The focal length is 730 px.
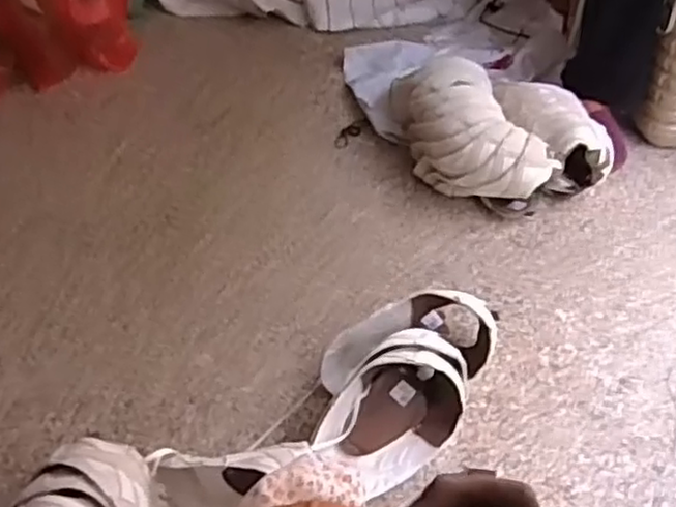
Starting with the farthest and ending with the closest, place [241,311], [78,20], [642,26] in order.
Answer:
[78,20] → [642,26] → [241,311]

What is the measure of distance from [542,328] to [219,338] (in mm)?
481

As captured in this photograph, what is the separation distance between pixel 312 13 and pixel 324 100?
0.974 feet

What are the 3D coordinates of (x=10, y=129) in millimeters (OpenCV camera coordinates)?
(-587, -217, 1474)

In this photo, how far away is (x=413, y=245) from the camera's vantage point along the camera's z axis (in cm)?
121.1

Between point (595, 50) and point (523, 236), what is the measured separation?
404mm

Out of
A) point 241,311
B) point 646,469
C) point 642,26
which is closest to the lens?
point 646,469

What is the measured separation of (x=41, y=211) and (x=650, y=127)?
42.73 inches

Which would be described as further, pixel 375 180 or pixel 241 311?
pixel 375 180

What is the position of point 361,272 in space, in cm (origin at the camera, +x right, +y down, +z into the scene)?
(4.1, 3.2, 118.0)

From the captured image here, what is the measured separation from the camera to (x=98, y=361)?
42.78 inches

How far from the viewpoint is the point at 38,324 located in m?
1.15

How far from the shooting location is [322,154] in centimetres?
140.6

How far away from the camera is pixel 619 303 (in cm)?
107.9

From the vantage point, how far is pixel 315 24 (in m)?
1.72

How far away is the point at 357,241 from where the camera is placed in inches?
48.51

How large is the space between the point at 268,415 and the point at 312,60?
0.89 metres

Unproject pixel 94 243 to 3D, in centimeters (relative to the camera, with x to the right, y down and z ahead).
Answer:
(-38.6, -1.0, 126.2)

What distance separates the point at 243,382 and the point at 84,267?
1.154 ft

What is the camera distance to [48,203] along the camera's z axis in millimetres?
1329

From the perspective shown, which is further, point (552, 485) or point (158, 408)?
point (158, 408)

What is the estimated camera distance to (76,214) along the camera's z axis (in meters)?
1.31

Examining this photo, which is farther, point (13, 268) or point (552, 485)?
point (13, 268)
